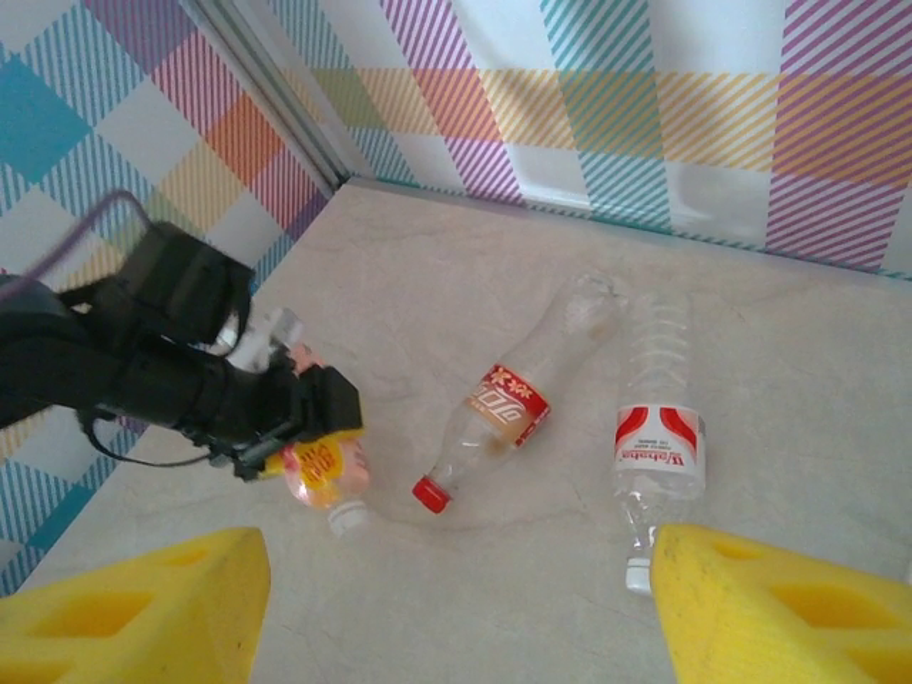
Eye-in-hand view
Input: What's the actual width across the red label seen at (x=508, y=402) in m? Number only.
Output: 0.057
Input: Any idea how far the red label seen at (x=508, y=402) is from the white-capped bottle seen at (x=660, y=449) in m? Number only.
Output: 0.121
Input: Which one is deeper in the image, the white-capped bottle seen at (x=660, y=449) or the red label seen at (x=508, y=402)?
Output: red label
